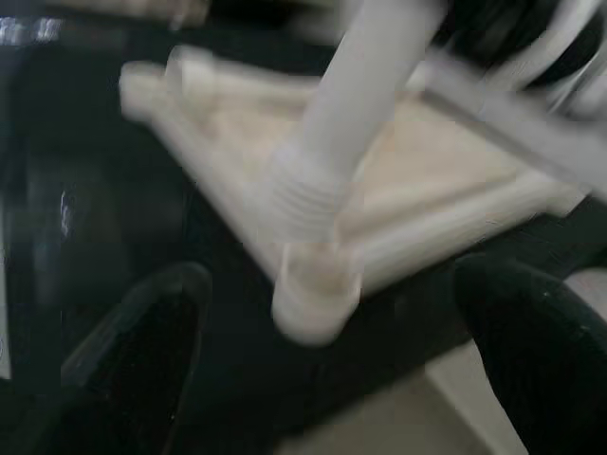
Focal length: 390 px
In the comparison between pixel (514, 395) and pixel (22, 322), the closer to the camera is pixel (514, 395).
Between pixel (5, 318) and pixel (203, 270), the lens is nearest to pixel (203, 270).
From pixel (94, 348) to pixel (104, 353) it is 0.3 centimetres.
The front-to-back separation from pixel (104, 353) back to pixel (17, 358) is 16.2 centimetres.
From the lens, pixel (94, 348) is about 6.4 centimetres away.
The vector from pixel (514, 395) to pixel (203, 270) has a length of 7.3 centimetres.
